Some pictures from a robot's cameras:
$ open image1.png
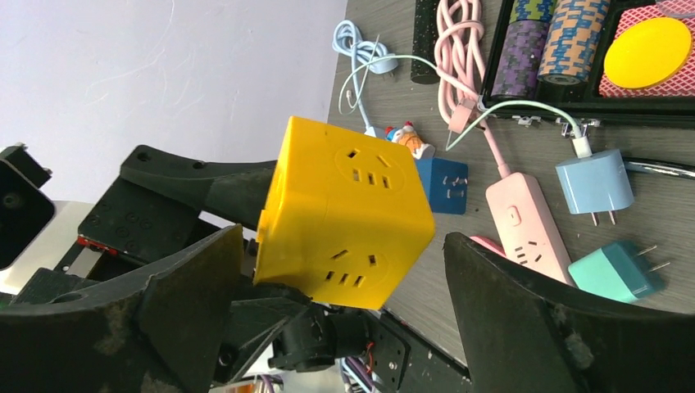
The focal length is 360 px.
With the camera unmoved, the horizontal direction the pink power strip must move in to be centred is left.
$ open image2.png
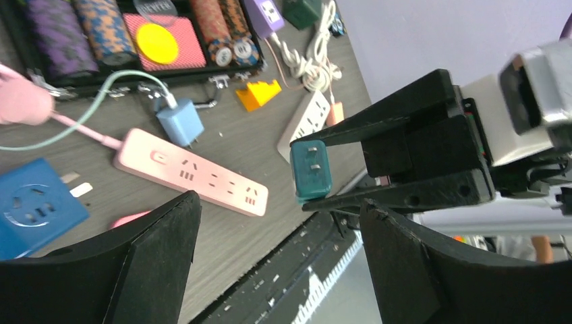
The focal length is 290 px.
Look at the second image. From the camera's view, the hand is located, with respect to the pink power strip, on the right.
